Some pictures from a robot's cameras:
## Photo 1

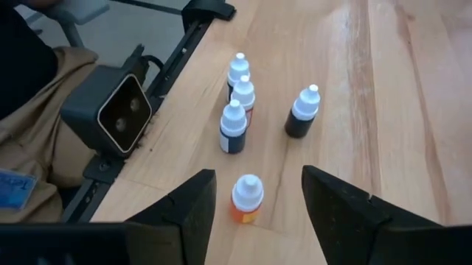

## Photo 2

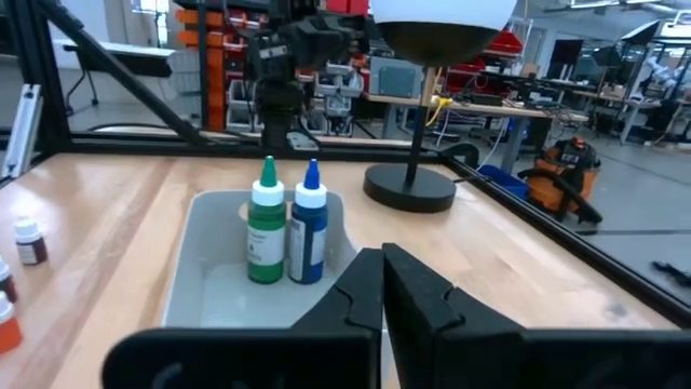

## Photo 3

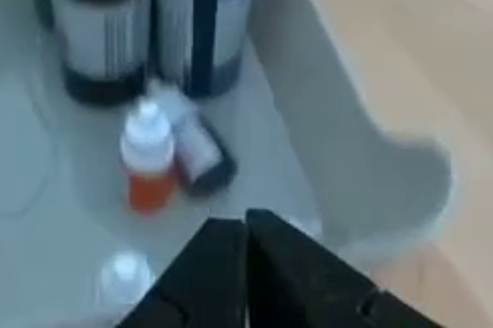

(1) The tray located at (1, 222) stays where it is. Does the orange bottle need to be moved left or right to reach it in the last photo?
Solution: left
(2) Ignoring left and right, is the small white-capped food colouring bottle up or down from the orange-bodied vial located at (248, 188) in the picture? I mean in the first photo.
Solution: up
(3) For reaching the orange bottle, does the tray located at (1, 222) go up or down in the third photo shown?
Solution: up
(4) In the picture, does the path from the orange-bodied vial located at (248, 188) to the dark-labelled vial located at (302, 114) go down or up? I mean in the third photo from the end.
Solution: up
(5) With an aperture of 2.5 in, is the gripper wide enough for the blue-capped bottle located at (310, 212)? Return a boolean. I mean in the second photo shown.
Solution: true
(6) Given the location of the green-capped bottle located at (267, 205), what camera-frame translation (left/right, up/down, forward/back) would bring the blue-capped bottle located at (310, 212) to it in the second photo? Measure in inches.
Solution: 1.4 in to the left, 0.2 in up, 0.2 in back
